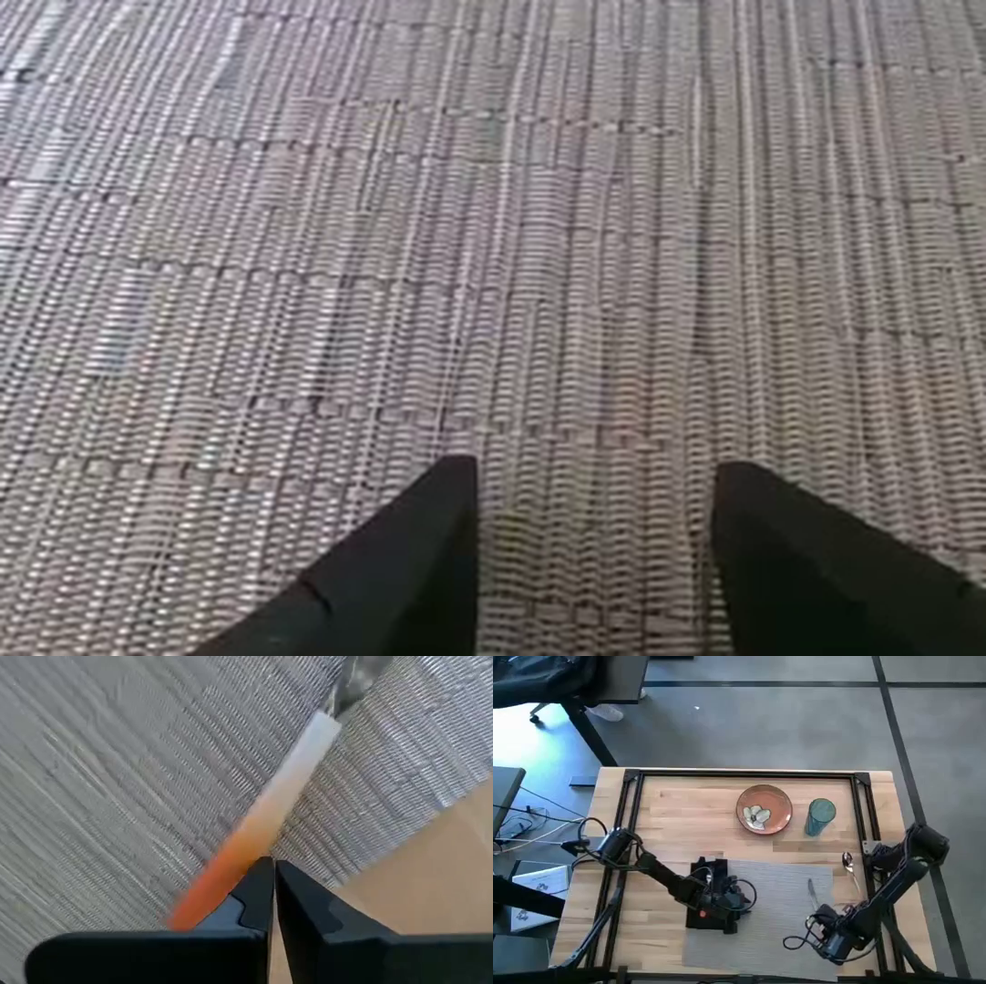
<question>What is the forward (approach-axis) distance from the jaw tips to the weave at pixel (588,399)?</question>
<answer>About 1 inch</answer>
